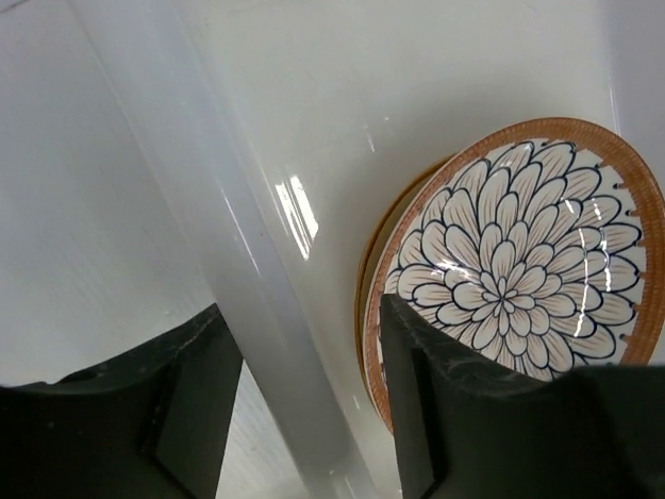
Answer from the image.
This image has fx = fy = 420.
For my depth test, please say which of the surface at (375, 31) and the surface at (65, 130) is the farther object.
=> the surface at (375, 31)
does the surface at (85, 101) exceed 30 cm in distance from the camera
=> no
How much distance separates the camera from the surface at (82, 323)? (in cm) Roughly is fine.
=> 20 cm
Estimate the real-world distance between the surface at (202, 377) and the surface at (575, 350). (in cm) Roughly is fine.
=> 22 cm
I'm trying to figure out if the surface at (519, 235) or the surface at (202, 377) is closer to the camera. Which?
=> the surface at (202, 377)
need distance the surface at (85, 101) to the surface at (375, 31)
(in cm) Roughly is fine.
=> 15 cm
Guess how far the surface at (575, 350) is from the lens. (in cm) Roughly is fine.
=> 23 cm
